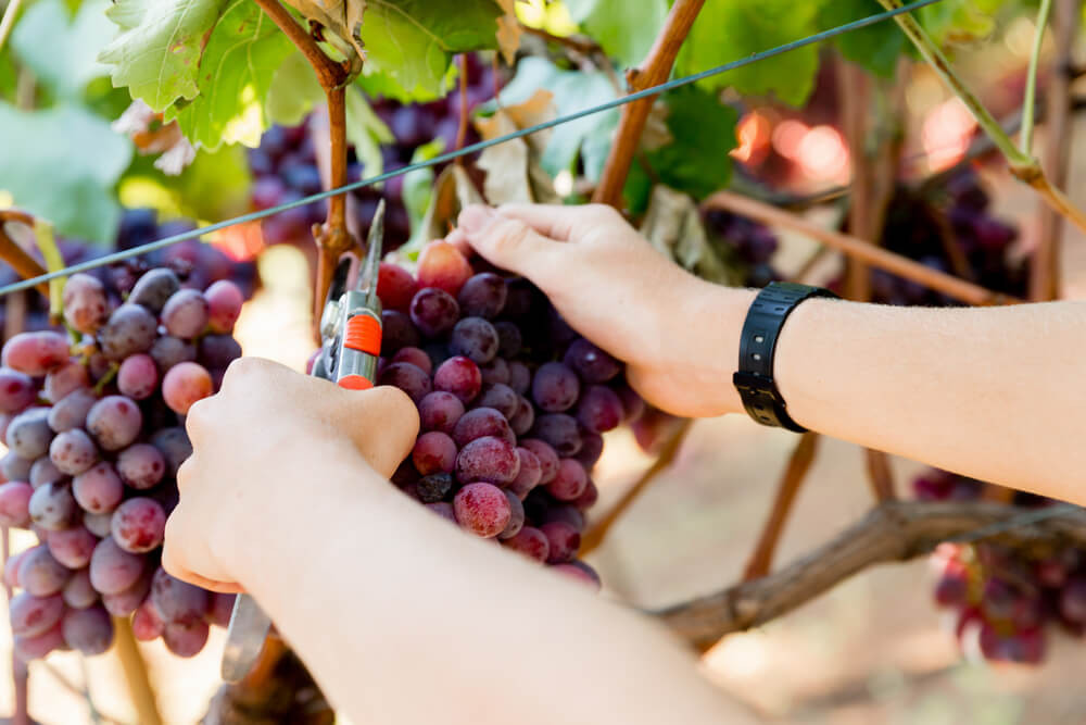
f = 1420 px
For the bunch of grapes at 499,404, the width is 10.2 cm.
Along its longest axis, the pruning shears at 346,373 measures 19.1 cm.
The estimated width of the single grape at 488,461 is 2.4 cm.
